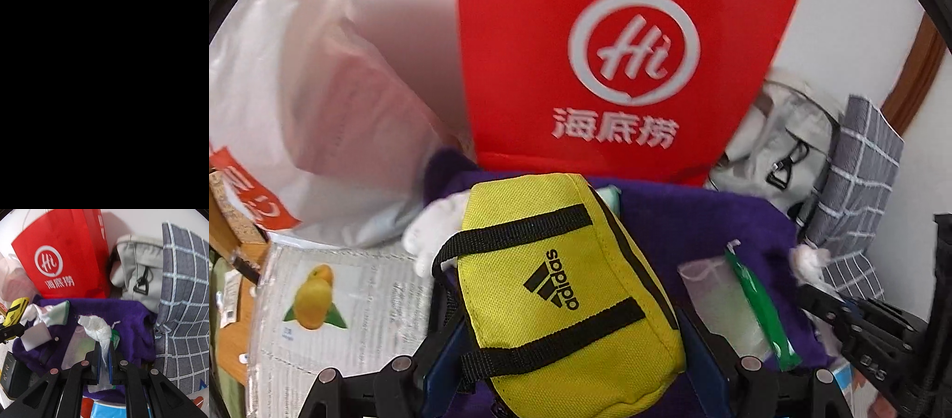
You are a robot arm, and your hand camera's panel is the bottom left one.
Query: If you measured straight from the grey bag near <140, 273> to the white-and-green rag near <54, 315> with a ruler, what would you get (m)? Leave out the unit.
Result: 0.248
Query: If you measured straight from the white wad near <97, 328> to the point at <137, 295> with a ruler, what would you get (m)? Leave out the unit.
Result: 0.139
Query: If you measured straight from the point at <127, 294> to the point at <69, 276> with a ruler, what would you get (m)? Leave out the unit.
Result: 0.144
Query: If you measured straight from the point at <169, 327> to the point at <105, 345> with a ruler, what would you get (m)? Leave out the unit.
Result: 0.131
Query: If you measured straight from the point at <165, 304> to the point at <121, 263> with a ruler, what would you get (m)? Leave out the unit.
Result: 0.122
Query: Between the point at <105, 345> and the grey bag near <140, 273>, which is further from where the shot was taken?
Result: grey bag near <140, 273>
